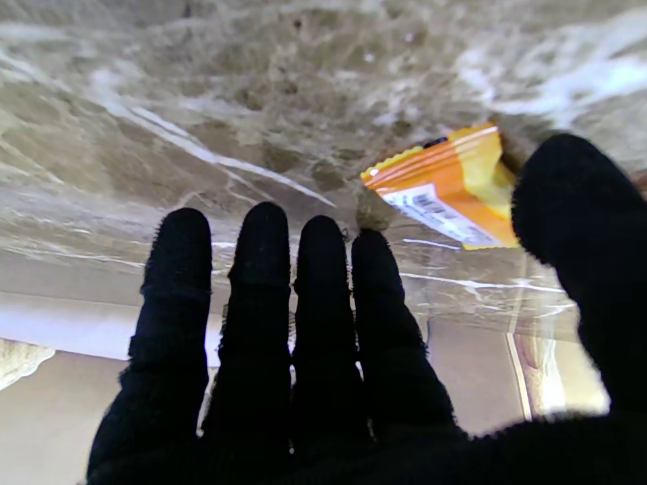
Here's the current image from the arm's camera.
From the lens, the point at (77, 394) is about 13.6in away.
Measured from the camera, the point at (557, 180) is 2.9in away.
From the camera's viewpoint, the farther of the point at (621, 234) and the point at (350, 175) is the point at (350, 175).
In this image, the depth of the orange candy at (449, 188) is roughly 4.2in.
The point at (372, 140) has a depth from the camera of 3.8in.
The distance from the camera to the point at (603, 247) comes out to 2.4in.
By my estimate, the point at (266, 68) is 3.1in from the camera.
